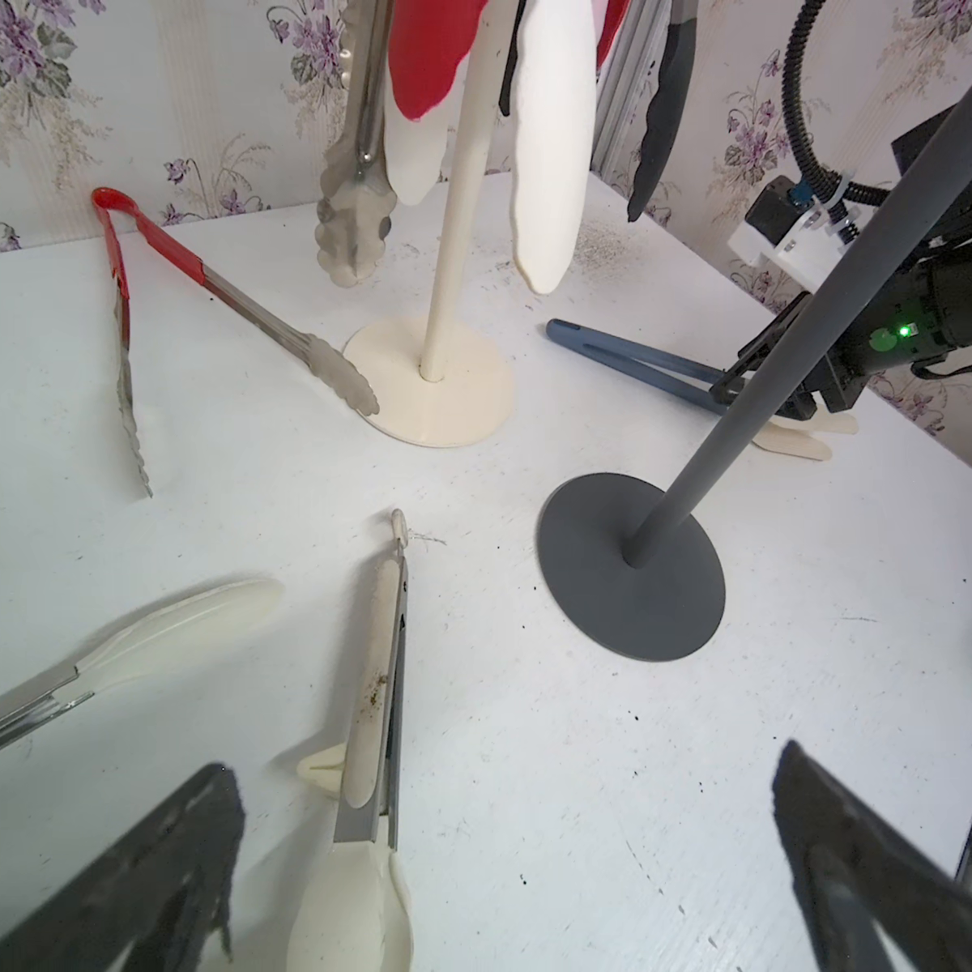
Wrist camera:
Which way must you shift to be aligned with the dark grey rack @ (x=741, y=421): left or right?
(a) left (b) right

(b)

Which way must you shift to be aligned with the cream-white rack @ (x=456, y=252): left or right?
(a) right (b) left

(b)

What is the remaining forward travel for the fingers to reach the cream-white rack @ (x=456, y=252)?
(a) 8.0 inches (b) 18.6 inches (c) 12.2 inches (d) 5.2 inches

(c)

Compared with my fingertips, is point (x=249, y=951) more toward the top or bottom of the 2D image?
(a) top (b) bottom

(b)

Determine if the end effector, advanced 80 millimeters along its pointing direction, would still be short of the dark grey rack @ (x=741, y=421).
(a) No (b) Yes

(b)

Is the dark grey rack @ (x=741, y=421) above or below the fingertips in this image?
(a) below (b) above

(b)

